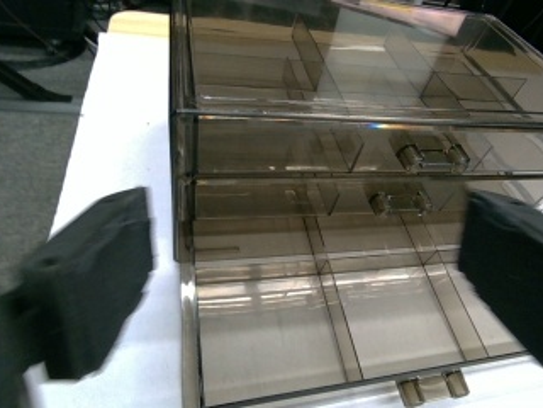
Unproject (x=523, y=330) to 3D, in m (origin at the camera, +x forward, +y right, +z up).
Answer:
(0.075, 0.053, -0.027)

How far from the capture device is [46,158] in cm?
103.4

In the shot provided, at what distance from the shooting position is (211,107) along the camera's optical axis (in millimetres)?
138

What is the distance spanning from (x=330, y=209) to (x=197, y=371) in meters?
0.10

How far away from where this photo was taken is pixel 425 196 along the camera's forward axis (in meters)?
0.20

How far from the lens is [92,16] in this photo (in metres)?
1.25

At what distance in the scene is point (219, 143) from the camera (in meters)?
0.15

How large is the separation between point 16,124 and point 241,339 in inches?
47.08

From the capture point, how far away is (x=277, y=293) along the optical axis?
208 mm

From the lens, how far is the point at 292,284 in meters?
0.21

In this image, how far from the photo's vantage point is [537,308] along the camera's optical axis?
2.80 inches

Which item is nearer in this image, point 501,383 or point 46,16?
point 501,383

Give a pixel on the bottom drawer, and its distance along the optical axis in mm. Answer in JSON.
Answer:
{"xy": [330, 332], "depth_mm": 199}

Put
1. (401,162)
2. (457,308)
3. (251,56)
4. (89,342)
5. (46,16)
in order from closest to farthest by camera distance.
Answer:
1. (89,342)
2. (401,162)
3. (457,308)
4. (251,56)
5. (46,16)

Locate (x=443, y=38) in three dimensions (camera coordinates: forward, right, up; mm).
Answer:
(265, 126, 121)

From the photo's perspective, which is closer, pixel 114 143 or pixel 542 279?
pixel 542 279

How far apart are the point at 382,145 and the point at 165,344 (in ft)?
0.46

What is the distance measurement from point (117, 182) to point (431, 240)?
21.3 centimetres
